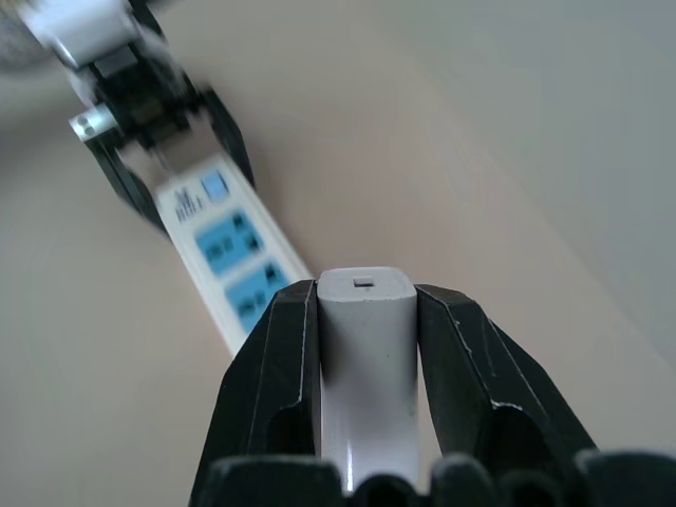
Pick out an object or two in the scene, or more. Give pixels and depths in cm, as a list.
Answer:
- white charger [364, 350]: 9.0 cm
- power strip [237, 255]: 24.2 cm

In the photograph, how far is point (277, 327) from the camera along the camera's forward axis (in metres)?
0.073

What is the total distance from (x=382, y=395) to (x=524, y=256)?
236mm

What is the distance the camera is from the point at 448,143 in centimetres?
33.5

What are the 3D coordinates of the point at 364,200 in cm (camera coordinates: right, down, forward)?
(2.4, -3.8, 30.4)

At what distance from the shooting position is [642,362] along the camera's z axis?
0.269 m

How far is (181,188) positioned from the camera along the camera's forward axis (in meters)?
0.259

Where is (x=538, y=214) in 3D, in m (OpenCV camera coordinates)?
(0.153, -0.028, 0.309)

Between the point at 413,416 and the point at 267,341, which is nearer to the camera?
the point at 267,341

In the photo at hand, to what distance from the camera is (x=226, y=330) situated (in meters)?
0.227

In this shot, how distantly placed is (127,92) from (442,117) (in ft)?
0.778

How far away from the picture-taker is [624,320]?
280 mm

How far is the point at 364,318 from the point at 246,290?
0.156 m

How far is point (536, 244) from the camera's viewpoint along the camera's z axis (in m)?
0.298

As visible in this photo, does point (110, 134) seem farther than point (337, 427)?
Yes

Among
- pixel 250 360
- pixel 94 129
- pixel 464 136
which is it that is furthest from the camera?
pixel 464 136

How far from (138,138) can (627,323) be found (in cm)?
35.0

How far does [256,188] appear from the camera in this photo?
0.300 m
